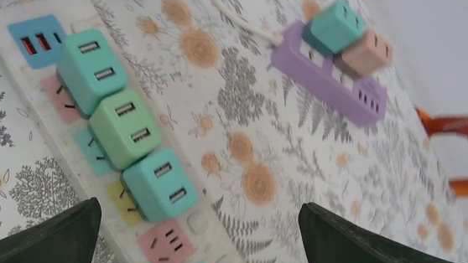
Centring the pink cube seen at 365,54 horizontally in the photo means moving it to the left.
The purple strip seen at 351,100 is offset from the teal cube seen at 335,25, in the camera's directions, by 1.6 in right, 2.5 in down and 2.2 in forward.
